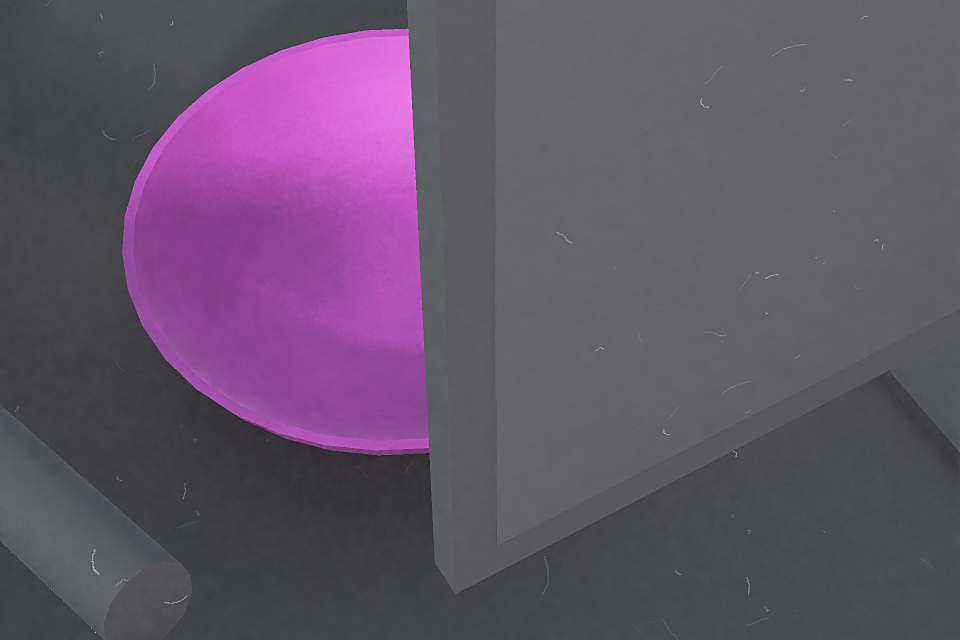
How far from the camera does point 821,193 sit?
1.187 feet

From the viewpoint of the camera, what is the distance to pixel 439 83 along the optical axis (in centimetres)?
28.6

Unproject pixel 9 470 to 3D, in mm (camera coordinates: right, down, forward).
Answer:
(-100, 32, 442)

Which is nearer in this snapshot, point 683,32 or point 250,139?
point 683,32

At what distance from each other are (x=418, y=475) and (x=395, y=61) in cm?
13.2

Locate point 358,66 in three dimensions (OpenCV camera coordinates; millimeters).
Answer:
(-37, -77, 630)

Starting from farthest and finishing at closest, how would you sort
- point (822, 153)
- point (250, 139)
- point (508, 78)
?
point (250, 139) → point (822, 153) → point (508, 78)

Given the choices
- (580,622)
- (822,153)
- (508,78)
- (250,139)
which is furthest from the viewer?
(250,139)

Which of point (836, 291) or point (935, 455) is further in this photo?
point (935, 455)

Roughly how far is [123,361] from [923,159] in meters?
0.298

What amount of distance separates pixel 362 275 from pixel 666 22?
32.2 cm

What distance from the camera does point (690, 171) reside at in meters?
0.335

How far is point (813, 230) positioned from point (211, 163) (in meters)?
0.283

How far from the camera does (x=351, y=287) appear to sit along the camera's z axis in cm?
61.5

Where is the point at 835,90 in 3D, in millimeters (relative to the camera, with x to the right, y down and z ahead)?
(58, -37, 340)

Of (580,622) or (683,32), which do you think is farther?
(580,622)

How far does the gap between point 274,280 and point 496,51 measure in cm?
33.6

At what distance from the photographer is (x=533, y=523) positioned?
394mm

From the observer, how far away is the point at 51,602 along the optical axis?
0.557 meters

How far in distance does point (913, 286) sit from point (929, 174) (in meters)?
0.035

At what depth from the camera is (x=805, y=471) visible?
1.902ft

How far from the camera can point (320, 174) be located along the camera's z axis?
0.632 metres

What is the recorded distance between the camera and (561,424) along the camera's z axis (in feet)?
1.221
